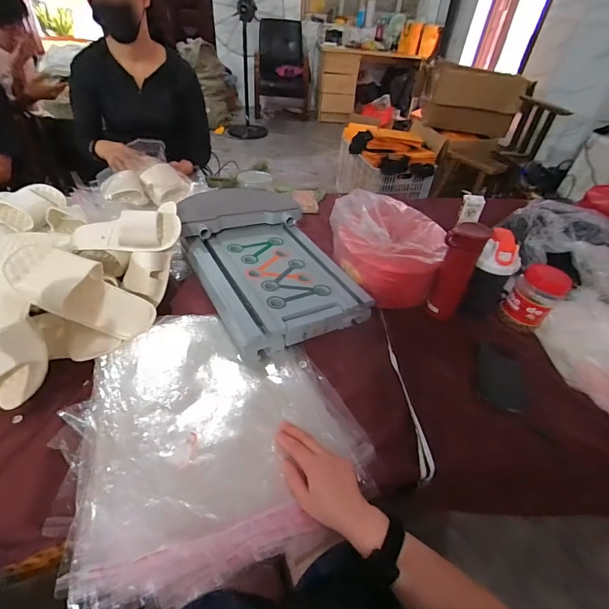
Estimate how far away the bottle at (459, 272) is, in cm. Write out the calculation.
Endpoints: (475, 222), (433, 317)
True size ~ 22.3 cm
Size in pixels = sqrt((475 - 433)**2 + (317 - 222)**2) = 104 px
Focal length ~ 350 px
Depth = focal length * true size / size in pixels = 350 * 22.3 / 104 = 75.0 cm
